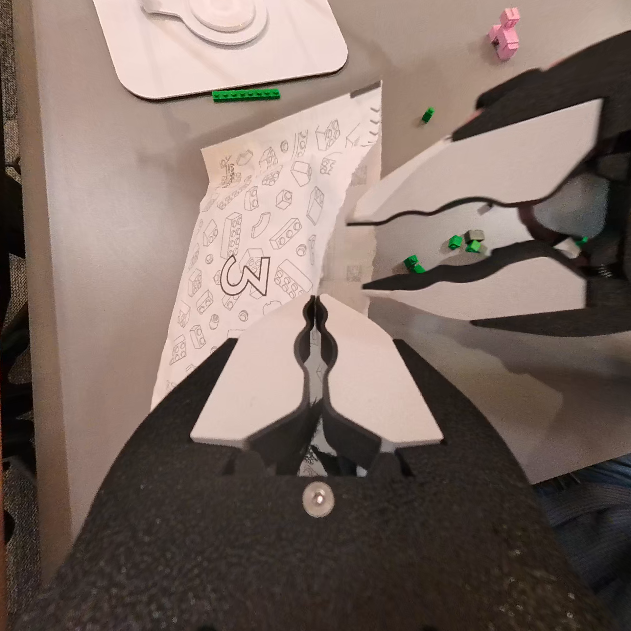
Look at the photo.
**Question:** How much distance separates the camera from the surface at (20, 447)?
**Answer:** 19.3 centimetres

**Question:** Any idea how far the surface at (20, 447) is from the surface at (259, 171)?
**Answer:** 26.3 centimetres

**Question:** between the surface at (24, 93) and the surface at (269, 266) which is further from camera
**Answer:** The surface at (24, 93)

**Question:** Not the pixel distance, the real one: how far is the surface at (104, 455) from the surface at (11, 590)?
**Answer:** 14.0 centimetres

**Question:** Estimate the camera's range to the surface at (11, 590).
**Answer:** 20.6 centimetres

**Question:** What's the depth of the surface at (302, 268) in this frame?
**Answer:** 13.2 centimetres

